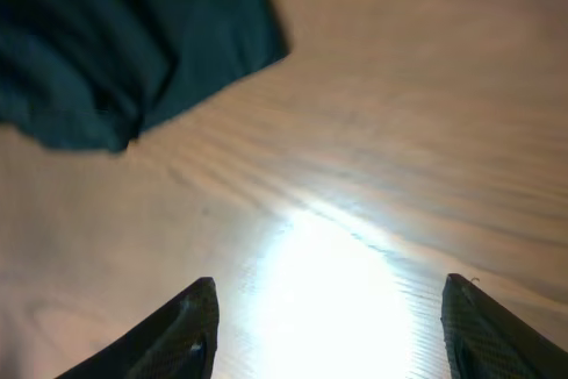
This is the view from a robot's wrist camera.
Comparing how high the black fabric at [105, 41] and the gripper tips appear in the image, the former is higher.
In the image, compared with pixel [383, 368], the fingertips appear higher.
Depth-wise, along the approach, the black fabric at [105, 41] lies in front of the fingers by 26.5 cm.
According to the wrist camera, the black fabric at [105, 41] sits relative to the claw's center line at 3.7 cm up.
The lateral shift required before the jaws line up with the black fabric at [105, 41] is 19.3 cm left.
